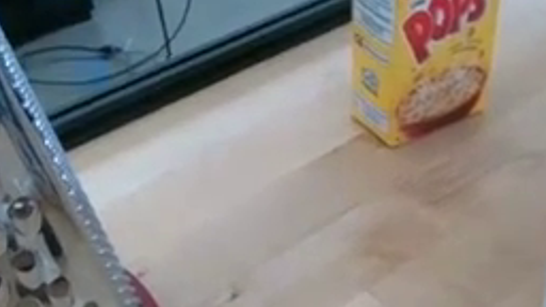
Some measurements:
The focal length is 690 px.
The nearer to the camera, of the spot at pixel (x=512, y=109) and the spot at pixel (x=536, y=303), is the spot at pixel (x=536, y=303).
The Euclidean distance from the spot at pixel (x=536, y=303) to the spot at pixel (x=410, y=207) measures 0.09 m.
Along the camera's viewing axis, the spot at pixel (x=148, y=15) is 2.67 m out.
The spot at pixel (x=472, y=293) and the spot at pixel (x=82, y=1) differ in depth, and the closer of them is the spot at pixel (x=472, y=293).
